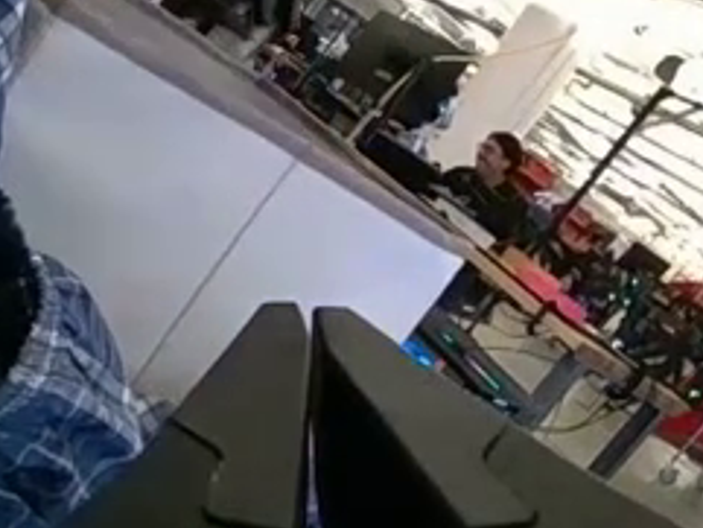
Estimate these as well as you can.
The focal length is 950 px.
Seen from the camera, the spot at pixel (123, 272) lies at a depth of 41.4 cm.
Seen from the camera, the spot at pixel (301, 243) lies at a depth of 44.5 cm.
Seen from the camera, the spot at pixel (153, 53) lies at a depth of 37.7 cm.
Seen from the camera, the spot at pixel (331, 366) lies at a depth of 8.8 cm.
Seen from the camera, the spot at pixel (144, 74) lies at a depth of 37.1 cm.
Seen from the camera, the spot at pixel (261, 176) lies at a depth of 41.7 cm.
